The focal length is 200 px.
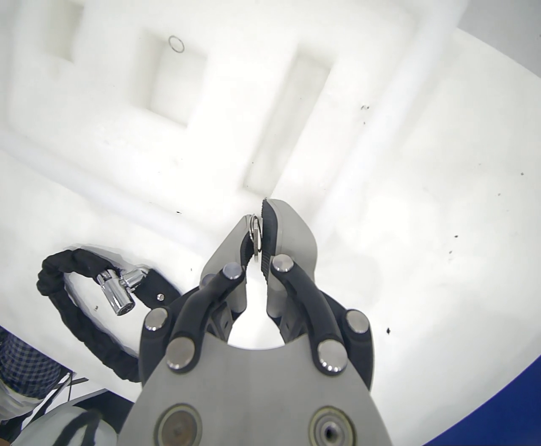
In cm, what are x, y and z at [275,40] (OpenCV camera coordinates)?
(0.7, -11.1, 12.6)

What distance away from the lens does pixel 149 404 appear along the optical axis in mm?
47

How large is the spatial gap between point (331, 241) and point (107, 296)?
223mm

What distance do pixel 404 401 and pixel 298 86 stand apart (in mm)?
373

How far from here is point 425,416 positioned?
0.235 metres

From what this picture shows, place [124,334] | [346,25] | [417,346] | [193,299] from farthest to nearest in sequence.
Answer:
[124,334], [417,346], [346,25], [193,299]

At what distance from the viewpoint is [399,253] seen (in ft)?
0.570

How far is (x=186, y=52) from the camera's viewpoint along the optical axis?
13.3cm

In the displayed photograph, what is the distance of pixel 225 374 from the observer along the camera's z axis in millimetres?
54

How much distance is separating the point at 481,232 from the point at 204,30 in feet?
0.863

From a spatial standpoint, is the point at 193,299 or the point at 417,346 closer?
the point at 193,299

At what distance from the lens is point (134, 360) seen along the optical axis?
0.873ft

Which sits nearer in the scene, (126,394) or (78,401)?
(126,394)

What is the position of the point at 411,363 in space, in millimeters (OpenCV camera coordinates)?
(165, 169, 209)

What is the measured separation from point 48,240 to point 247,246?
28.6 cm

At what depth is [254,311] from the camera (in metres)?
0.218

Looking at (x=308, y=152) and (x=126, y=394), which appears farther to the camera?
(x=126, y=394)

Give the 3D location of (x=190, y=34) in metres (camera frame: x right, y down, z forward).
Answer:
(-0.050, -0.119, 0.128)

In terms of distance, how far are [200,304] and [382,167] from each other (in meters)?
0.156

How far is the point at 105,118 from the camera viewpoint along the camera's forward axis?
0.513ft

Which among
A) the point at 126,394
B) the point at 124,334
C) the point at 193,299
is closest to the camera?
the point at 193,299

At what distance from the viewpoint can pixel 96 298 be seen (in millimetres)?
250

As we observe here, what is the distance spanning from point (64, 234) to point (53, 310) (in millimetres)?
155
